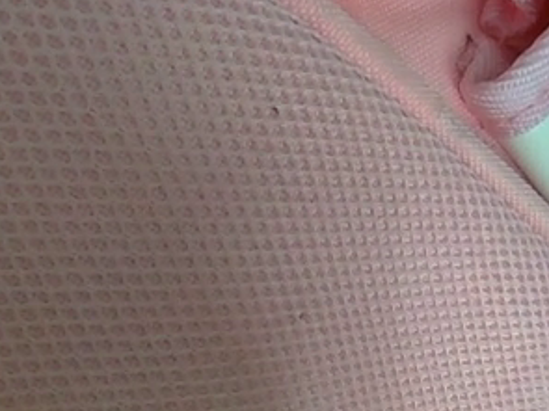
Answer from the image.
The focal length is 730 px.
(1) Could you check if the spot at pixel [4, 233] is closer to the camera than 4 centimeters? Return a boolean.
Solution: False
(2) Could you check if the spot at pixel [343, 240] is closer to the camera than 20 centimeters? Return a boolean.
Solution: True
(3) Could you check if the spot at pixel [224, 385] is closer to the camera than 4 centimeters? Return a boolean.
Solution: False
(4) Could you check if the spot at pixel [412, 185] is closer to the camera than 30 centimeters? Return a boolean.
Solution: True
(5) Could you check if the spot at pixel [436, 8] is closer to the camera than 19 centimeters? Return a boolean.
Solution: True
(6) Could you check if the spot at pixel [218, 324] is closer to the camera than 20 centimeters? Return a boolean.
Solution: True
